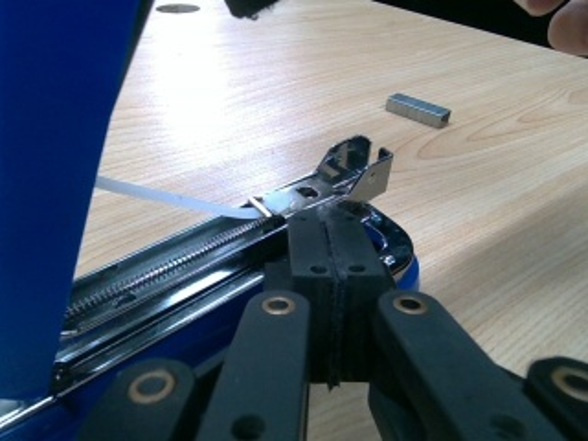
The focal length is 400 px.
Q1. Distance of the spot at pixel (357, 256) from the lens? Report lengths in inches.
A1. 3.2 inches

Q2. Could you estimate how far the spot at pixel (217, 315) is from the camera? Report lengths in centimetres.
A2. 8.6 centimetres

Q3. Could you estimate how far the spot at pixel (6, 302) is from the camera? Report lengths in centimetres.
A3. 6.1 centimetres

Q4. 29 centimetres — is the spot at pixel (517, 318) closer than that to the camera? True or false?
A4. True

